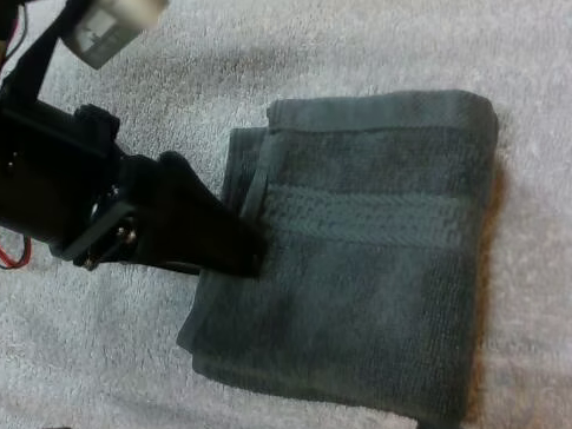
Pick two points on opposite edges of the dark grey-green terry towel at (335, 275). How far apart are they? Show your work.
Physical size: about 16.1 cm
Edge pixels: (318, 400), (361, 98)
Size in pixels = sqrt((361 - 318)^2 + (400 - 98)^2) = 305 px
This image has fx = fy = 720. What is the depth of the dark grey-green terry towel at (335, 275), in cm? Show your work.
Depth = focal length * physical size / size in pixels = 720 * 16.1 / 305 = 38.0 cm
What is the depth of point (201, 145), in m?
0.434
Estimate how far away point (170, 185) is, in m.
0.294
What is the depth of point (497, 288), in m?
0.341
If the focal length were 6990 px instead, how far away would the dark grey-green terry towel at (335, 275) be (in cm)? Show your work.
Depth = focal length * physical size / size in pixels = 6990 * 16.1 / 305 = 369.0 cm
